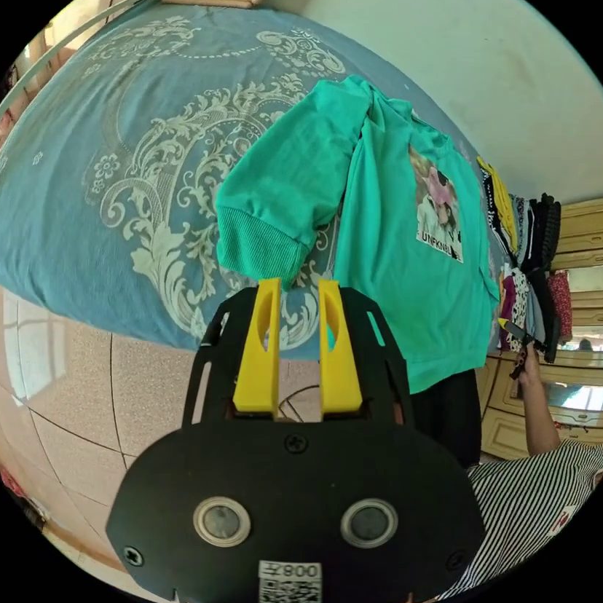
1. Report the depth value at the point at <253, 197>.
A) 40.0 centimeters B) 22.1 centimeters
B)
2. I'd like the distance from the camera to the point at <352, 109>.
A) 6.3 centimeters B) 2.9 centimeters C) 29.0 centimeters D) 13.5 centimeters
C)
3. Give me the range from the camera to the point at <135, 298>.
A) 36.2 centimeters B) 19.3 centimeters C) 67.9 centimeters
B)
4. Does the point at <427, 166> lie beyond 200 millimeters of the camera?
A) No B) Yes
B)
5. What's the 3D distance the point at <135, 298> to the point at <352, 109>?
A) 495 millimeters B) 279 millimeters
A)
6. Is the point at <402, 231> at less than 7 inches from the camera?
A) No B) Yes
A)
